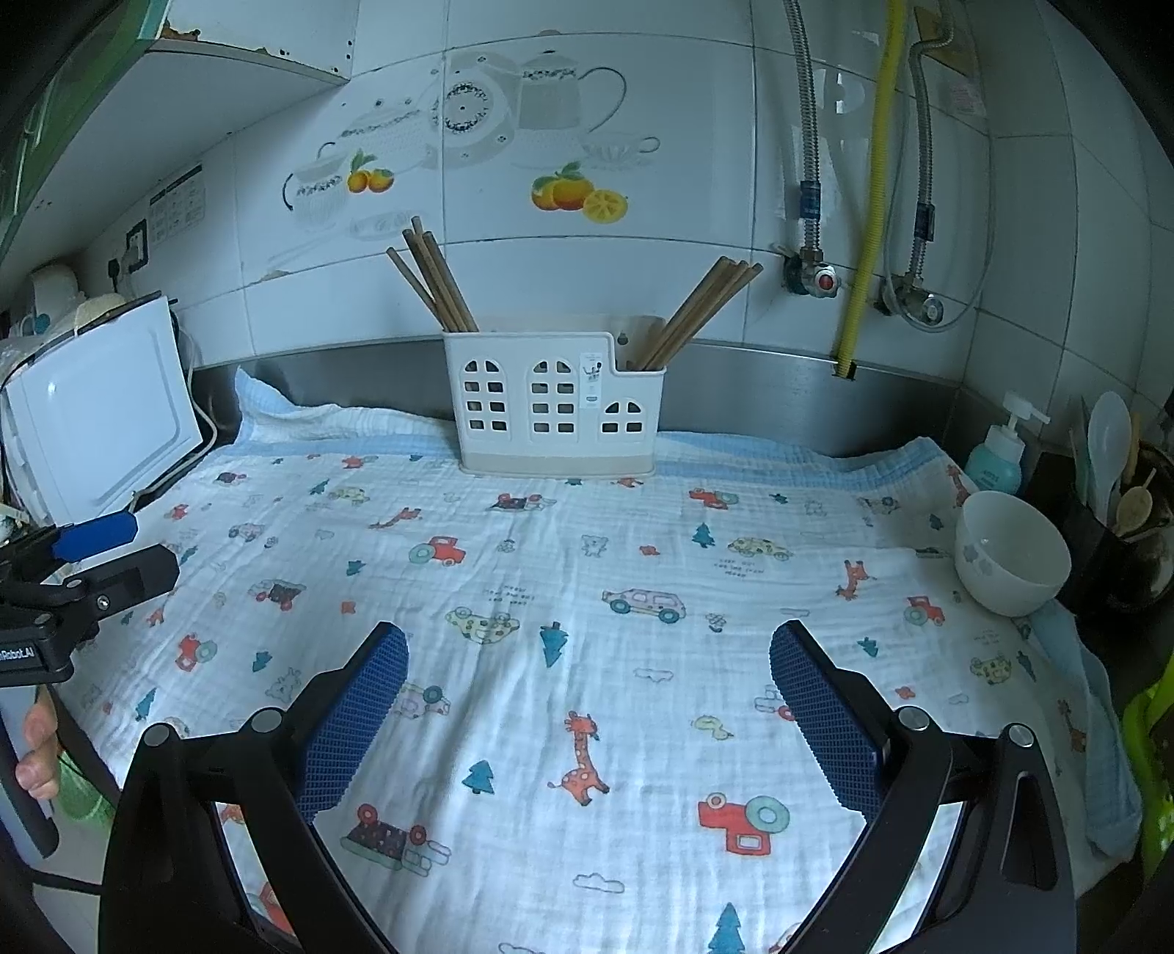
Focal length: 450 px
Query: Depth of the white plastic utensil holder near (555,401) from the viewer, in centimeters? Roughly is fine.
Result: It's about 38 centimeters away.
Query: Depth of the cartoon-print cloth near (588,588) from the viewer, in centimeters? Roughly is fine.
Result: It's about 30 centimeters away.
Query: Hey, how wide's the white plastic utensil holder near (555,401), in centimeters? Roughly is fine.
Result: I'd say 18 centimeters.
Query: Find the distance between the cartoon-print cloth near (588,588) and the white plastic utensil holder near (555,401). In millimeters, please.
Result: That's roughly 167 millimeters.
